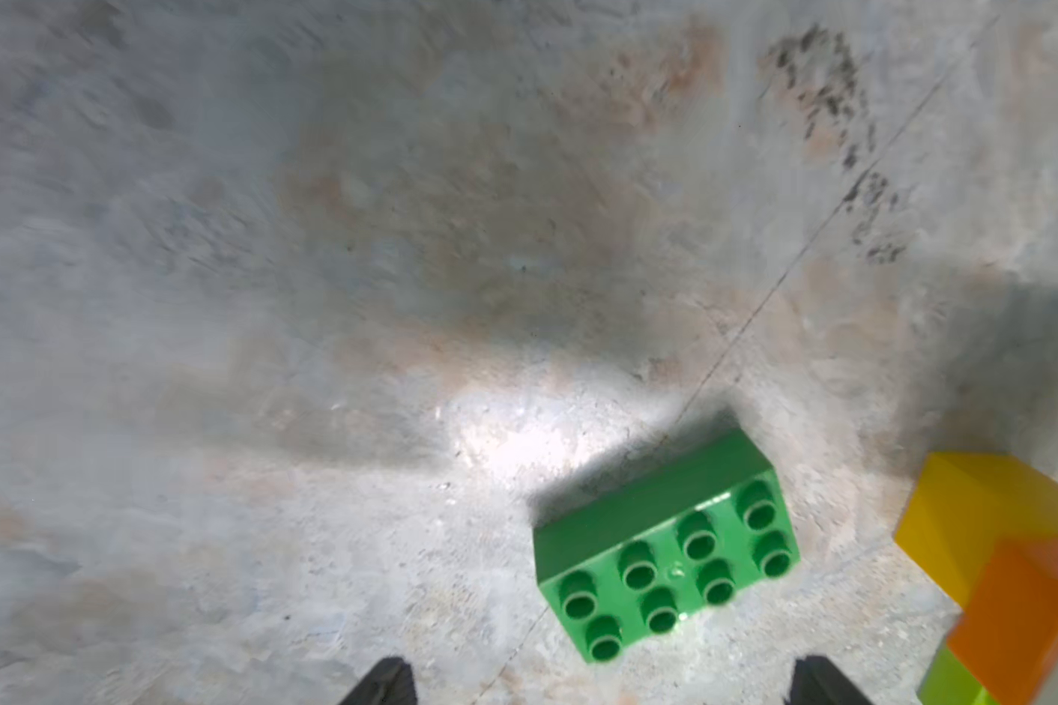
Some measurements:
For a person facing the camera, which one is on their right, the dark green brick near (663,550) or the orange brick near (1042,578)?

The dark green brick.

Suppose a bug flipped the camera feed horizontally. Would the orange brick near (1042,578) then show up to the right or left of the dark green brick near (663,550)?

Left.

